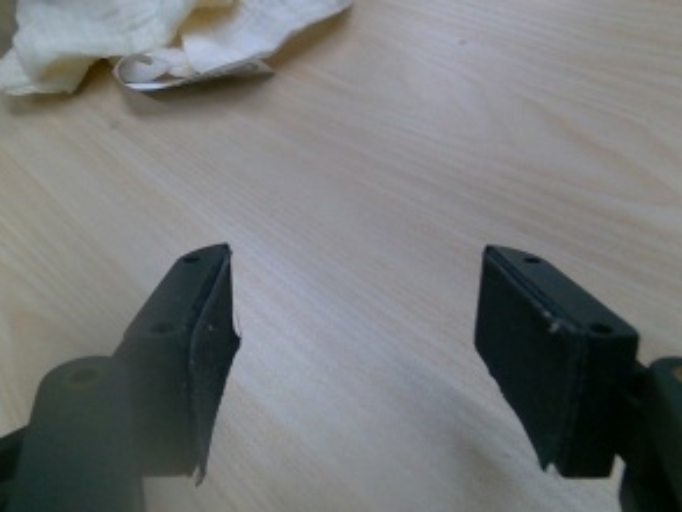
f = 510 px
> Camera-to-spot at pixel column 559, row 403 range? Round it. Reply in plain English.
From the look of it, the spot at pixel column 559, row 403 is 7 cm from the camera.
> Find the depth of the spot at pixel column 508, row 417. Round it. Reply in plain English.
The scene depth at the spot at pixel column 508, row 417 is 13 cm.
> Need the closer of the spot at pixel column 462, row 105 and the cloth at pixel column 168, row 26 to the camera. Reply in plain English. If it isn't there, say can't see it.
When the spot at pixel column 462, row 105 and the cloth at pixel column 168, row 26 are compared by distance to the camera, the closer is the spot at pixel column 462, row 105.
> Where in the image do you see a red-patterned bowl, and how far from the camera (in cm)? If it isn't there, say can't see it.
can't see it
